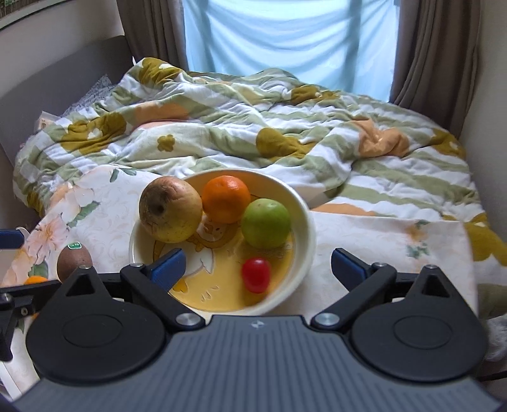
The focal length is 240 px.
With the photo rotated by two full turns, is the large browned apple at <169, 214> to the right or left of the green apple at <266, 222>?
left
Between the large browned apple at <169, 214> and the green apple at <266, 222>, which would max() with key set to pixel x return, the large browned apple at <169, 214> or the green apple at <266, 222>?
the green apple
